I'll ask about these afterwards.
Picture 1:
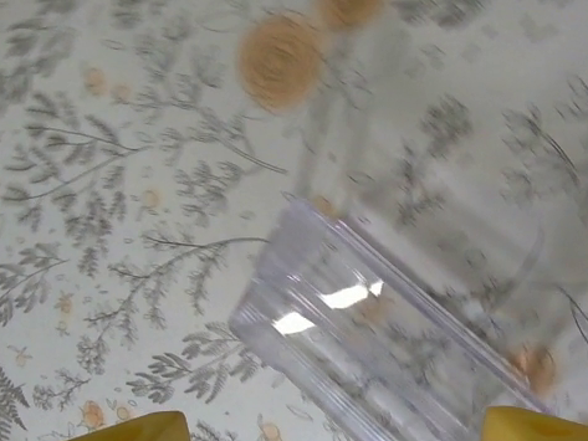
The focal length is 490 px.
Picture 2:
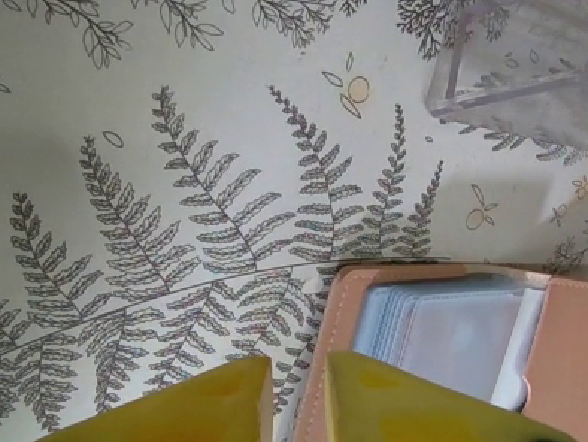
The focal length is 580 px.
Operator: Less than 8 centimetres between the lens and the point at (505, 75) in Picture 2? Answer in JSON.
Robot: {"result": false}
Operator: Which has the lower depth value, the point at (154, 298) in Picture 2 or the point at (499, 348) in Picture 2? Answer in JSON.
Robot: {"result": "point at (154, 298) in Picture 2"}
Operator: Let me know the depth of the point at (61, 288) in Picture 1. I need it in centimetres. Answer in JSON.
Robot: {"result_cm": 29.4}
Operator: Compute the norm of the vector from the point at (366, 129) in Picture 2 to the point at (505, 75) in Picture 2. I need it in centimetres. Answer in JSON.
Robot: {"result_cm": 5.6}
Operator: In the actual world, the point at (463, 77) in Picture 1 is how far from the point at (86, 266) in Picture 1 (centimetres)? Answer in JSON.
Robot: {"result_cm": 22.2}
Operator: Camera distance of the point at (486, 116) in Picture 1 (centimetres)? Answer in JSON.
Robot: {"result_cm": 17.6}
